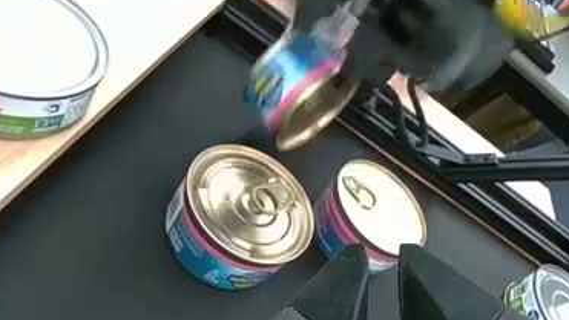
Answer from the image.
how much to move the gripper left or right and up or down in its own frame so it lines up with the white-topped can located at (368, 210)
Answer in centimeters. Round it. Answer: right: 2, down: 9
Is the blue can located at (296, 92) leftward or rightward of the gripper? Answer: left
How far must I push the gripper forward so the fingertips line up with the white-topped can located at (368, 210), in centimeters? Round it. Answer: 25
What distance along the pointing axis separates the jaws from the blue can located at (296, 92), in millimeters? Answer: 250
